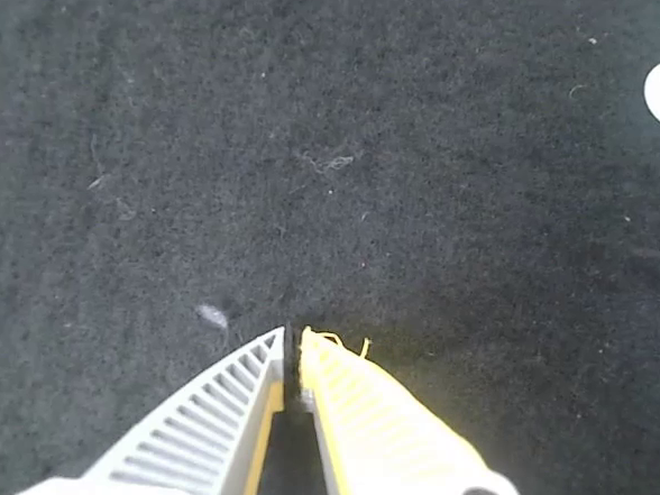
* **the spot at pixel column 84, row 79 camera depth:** 13.9cm
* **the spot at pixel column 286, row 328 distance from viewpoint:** 13.8cm
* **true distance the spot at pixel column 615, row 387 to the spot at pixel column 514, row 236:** 4.9cm
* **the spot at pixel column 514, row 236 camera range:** 14.4cm
